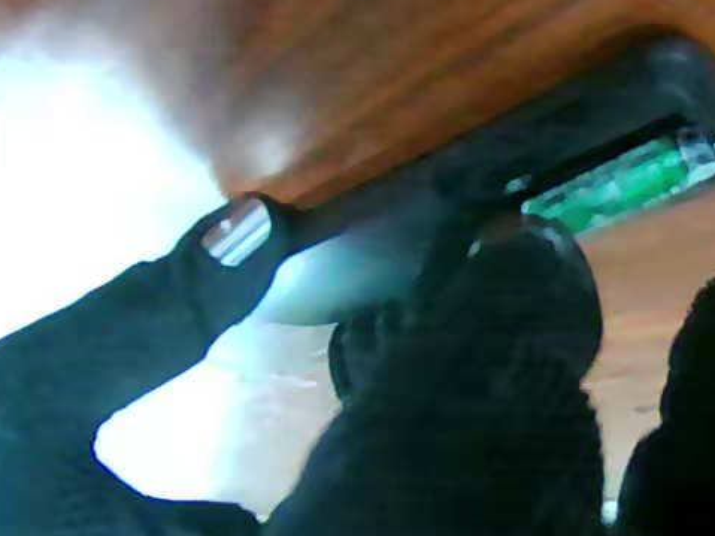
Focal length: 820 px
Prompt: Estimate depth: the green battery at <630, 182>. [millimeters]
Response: 142

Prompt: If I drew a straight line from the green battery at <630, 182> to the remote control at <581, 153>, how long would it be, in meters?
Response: 0.011

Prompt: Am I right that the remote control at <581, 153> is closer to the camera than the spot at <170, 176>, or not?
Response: Yes

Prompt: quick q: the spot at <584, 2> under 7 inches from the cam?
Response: Yes

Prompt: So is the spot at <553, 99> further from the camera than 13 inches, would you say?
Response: No

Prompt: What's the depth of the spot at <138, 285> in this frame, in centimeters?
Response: 18.4

